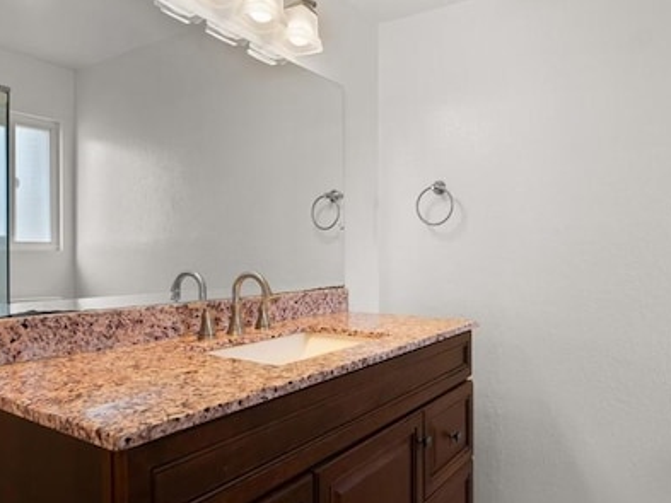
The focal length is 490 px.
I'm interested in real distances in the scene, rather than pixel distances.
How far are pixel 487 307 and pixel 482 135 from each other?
70cm

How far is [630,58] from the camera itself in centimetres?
164

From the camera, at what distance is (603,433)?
1678 mm

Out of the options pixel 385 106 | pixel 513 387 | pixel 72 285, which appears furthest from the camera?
pixel 385 106

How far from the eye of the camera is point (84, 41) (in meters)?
1.28

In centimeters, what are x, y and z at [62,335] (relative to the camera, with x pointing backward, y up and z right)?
(-116, -19, -61)

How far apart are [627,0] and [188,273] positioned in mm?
1733

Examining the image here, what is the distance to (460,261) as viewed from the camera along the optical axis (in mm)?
2014

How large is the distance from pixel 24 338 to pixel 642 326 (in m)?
1.80

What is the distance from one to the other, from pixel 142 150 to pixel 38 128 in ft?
0.82

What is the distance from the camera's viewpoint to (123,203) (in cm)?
135

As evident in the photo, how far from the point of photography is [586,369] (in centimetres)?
172

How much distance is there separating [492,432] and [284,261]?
1093 millimetres

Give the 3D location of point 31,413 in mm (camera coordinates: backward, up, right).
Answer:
(-784, -248, -458)

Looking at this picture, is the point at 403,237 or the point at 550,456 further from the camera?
the point at 403,237

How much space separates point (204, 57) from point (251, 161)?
1.17 feet

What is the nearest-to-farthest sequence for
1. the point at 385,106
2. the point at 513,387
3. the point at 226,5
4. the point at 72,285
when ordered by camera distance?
the point at 72,285, the point at 226,5, the point at 513,387, the point at 385,106

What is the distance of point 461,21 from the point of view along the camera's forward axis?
2.03 metres

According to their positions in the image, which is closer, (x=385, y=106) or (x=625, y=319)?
(x=625, y=319)

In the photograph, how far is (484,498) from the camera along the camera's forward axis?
6.39 feet

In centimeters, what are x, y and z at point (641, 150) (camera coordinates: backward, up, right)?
(-161, 35, 106)

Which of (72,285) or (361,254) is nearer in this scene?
(72,285)

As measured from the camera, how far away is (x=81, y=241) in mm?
1272
